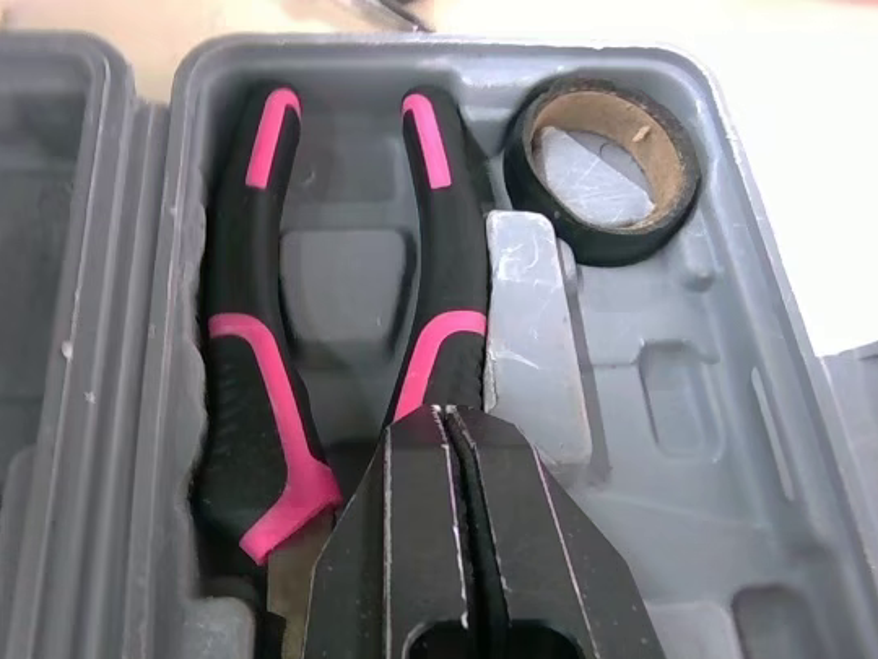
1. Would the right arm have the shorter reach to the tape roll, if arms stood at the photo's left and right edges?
yes
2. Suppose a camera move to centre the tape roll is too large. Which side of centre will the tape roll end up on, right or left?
left
